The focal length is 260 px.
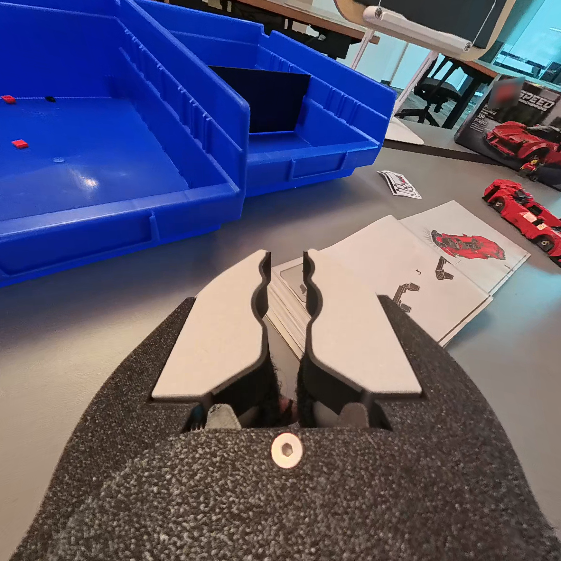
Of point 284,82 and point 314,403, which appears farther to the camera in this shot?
point 284,82

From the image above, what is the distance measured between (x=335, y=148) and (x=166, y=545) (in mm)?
299

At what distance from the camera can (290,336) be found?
0.186 metres

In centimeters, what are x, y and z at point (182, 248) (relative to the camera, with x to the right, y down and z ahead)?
(-8.0, -2.7, 21.4)

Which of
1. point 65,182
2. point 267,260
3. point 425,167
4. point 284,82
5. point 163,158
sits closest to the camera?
point 267,260

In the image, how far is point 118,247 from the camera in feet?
0.539

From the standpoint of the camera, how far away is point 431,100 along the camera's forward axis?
2642mm

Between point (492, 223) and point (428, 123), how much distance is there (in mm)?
3815

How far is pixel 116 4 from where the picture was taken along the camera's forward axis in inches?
10.47

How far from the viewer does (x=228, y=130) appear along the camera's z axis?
17.2 cm

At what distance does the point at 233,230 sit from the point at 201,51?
32.3 centimetres

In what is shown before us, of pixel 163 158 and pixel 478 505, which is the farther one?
pixel 163 158

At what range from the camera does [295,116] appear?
377mm

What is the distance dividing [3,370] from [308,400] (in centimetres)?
16.2

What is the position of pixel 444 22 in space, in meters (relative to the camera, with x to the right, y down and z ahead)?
(0.272, -0.428, 0.403)

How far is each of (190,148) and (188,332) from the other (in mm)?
199

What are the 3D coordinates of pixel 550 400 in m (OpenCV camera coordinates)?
(0.213, 0.093, 0.202)

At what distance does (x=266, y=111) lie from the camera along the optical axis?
347mm

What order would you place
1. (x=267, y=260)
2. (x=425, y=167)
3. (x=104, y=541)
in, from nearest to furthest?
(x=104, y=541), (x=267, y=260), (x=425, y=167)

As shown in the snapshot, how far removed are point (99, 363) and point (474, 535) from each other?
0.170 meters

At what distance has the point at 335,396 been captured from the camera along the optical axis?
2.80 inches

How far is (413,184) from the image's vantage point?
1.305ft
